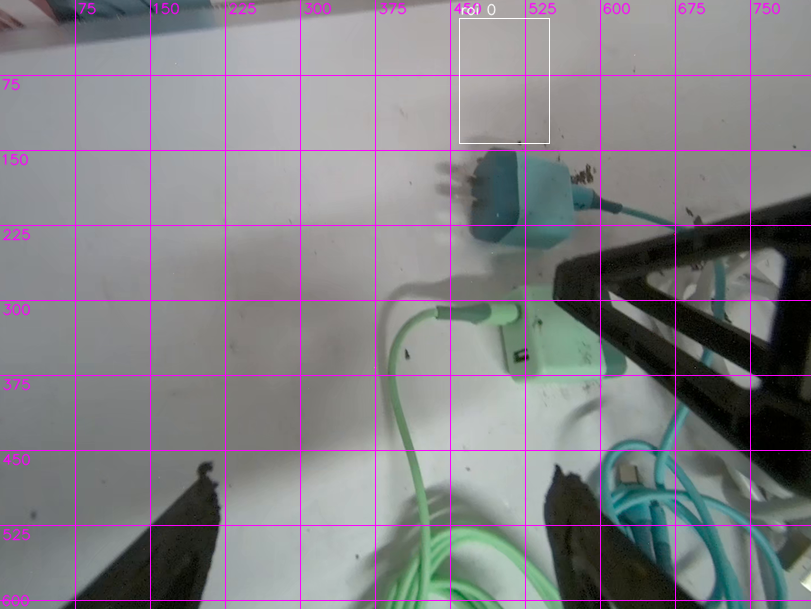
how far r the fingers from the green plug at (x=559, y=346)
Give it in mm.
around 106 mm
